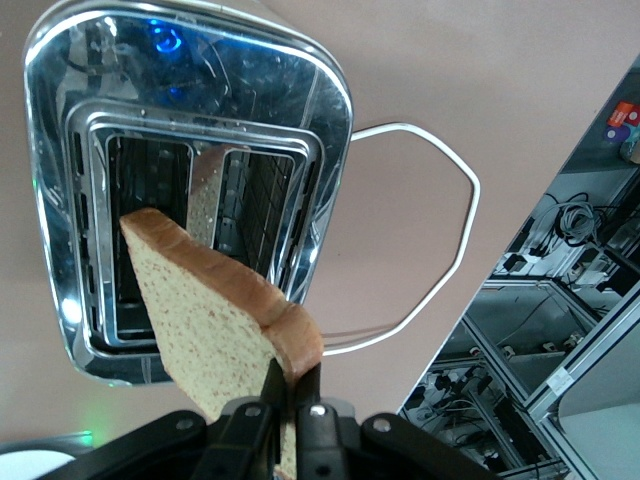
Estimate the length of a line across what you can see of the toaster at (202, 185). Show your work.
Physical span ≈ 15.0 cm
Edges: (35, 196), (340, 177)
Span in the image = √((340 − 35)² + (196 − 177)²) = 306 px
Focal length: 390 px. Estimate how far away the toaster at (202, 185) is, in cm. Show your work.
Distance from the camera = focal length × physical span / span in the image = 390 × 15.0 / 306 = 19.1 cm
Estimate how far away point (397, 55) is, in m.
0.37
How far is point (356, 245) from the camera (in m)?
0.51
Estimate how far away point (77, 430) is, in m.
0.56
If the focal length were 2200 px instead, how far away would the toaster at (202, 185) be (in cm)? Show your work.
Distance from the camera = focal length × physical span / span in the image = 2200 × 15.0 / 306 = 107.8 cm
